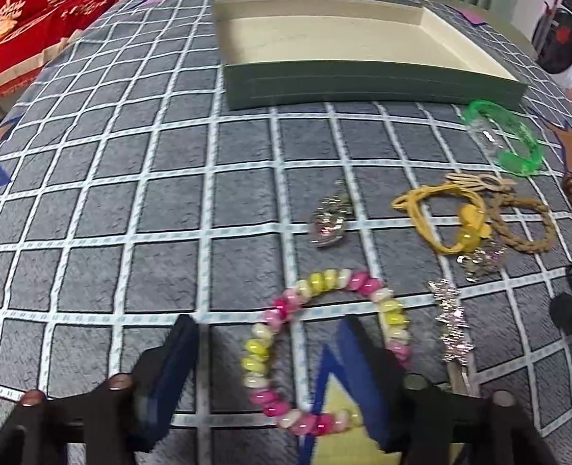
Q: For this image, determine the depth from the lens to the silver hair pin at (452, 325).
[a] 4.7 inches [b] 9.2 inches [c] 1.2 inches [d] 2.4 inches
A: a
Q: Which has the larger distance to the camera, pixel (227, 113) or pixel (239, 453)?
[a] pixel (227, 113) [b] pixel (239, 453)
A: a
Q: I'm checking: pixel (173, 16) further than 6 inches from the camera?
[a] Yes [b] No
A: a
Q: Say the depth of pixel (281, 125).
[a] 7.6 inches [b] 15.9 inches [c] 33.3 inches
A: a
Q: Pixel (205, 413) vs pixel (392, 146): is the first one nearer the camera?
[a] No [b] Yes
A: b
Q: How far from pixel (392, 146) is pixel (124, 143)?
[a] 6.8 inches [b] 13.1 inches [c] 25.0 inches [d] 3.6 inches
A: a
